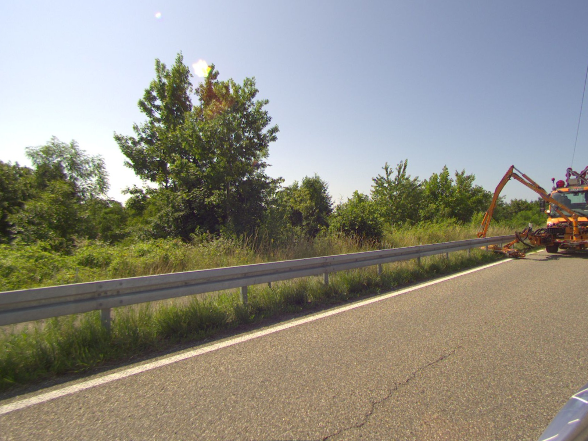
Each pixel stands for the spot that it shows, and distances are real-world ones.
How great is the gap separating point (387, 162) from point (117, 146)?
17.5 meters

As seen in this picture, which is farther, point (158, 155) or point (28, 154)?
point (158, 155)

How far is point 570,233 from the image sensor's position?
1474cm

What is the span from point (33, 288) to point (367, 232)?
11445 millimetres

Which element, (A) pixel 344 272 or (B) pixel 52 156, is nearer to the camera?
(A) pixel 344 272

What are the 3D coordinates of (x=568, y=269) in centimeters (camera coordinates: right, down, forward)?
(780, 135, 1045)

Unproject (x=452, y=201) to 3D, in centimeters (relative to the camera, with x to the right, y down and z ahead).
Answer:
(1450, -166, 3338)

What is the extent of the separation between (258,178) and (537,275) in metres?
10.8

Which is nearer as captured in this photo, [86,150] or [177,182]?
[86,150]

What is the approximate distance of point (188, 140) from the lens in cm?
1348

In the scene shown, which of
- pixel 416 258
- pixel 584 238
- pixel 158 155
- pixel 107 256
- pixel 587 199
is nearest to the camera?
pixel 107 256

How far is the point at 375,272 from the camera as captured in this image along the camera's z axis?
8.36m

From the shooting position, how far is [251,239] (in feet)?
38.0

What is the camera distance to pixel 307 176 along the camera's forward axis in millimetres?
25794

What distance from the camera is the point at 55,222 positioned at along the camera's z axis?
12154 millimetres

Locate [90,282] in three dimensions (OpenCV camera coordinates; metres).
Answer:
(-4.08, 1.19, 7.29)

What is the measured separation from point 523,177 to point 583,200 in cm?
371

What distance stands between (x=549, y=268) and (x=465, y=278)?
367 cm

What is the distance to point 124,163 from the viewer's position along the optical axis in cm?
1919

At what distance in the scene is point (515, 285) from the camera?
316 inches

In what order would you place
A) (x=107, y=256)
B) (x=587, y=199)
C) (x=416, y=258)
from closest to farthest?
(x=107, y=256), (x=416, y=258), (x=587, y=199)

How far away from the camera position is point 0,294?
6.16m

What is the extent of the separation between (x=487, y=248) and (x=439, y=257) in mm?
4766
